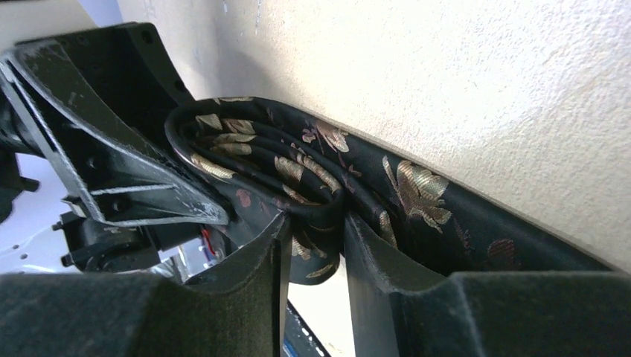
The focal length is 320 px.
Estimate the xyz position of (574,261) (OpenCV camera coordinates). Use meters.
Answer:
(0.062, 0.019, 0.079)

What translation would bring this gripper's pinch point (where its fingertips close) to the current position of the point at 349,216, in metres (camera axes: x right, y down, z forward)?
(0.013, -0.002, -0.018)

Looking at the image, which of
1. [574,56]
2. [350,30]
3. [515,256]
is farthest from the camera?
[350,30]

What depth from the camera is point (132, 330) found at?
0.101ft

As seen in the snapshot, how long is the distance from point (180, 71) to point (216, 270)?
0.993 feet

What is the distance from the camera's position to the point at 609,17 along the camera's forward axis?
62mm

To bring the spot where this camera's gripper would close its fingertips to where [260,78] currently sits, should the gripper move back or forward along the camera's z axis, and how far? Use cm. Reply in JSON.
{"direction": "forward", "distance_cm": 4.0}

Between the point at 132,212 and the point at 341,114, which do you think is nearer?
the point at 341,114

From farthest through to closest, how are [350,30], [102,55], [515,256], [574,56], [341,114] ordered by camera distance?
[102,55] → [341,114] → [350,30] → [515,256] → [574,56]

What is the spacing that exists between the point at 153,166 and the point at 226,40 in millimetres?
99

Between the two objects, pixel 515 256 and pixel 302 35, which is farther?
pixel 302 35

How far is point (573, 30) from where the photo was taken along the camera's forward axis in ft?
0.221

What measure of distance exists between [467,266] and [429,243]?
0.57 inches

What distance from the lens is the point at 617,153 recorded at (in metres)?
0.068

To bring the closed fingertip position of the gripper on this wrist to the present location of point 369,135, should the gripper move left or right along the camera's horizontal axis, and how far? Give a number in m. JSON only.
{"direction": "right", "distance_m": 0.021}

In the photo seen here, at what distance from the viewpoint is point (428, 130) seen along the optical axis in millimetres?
106

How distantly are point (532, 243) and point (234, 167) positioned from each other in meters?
0.123

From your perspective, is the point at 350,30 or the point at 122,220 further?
the point at 122,220

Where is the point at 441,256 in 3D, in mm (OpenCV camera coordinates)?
(41, 25, 110)

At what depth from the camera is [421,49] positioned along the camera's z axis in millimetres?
98

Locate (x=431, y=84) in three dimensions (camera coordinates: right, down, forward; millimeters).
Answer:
(34, -31, 99)

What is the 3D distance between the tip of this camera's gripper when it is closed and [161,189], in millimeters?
94

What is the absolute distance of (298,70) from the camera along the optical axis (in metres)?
0.154

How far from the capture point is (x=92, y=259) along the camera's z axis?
1.111ft

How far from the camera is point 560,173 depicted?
0.078 metres

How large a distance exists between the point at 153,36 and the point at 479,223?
20.9 cm
